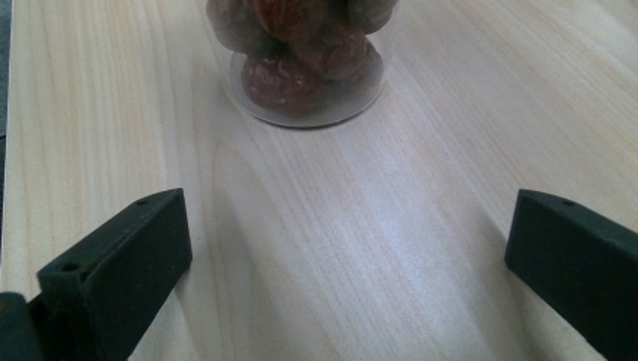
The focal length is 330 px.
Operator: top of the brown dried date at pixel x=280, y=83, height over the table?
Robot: The top of the brown dried date at pixel x=280, y=83 is 2.5 cm above the table.
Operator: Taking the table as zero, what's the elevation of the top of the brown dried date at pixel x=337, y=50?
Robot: Measured up from the table, the highest point of the brown dried date at pixel x=337, y=50 is at 3.5 cm.
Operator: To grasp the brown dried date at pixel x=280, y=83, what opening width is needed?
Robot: The real width of the brown dried date at pixel x=280, y=83 is roughly 1.8 cm.
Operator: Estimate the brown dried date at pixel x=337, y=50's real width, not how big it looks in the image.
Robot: Side to side, the width of the brown dried date at pixel x=337, y=50 is about 1.8 cm.
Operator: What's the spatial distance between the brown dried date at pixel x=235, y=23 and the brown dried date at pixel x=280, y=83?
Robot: The real-world distance between the brown dried date at pixel x=235, y=23 and the brown dried date at pixel x=280, y=83 is approximately 2.1 cm.
